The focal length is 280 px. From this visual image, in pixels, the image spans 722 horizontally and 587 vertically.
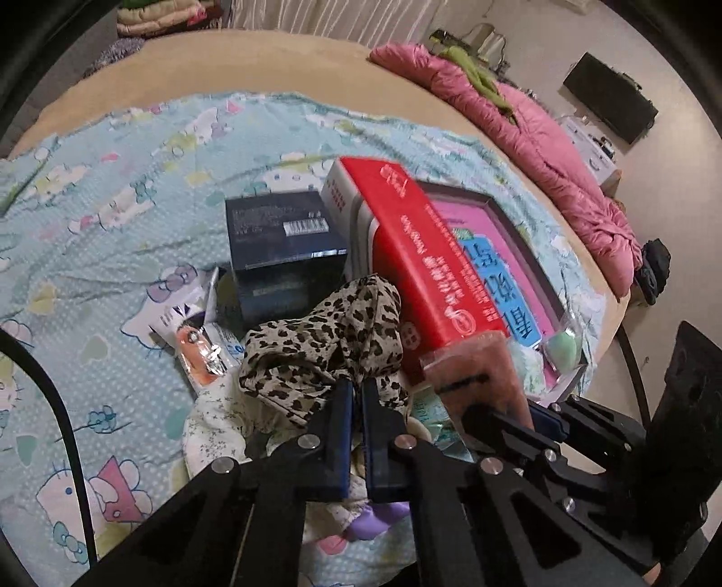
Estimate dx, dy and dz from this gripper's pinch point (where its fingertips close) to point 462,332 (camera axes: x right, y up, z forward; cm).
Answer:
(6.0, 2.5, 2.0)

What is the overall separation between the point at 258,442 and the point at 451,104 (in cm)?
109.8

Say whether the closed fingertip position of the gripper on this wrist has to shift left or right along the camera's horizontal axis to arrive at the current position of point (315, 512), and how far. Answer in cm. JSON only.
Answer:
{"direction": "left", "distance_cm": 2.0}

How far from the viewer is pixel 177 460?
13.3cm

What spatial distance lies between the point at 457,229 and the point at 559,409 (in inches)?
10.91

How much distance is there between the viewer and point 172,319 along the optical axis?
0.16 m

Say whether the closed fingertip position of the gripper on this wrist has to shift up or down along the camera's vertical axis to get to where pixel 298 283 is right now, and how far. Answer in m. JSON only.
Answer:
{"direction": "up", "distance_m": 0.056}

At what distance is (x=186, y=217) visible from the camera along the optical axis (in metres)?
0.22

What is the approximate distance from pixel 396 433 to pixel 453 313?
9.0cm

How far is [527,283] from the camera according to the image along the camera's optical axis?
35.8 cm

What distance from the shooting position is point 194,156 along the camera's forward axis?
0.26 m

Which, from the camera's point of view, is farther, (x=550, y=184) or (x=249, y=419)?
(x=550, y=184)

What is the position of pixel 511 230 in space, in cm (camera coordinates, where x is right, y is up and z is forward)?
(24.0, 13.3, 37.4)

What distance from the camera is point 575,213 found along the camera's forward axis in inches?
23.51

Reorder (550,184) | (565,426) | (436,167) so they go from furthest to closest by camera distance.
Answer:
(550,184)
(436,167)
(565,426)

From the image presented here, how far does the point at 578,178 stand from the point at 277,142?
0.95m

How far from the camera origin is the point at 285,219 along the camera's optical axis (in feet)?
0.58

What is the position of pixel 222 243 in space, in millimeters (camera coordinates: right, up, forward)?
(-124, 66, 226)

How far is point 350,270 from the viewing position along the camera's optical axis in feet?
0.65

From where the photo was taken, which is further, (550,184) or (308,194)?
(550,184)

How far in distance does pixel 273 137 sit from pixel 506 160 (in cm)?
70.0

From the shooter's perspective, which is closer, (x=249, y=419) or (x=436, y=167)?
(x=249, y=419)

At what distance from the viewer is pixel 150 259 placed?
187 millimetres

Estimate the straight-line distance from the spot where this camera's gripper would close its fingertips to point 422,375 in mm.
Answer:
44

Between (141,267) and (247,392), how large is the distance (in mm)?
173

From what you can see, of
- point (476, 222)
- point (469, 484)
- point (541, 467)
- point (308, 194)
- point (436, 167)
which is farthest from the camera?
point (436, 167)

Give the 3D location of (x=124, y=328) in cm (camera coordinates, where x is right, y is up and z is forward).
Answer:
(-17.8, -0.9, 15.5)
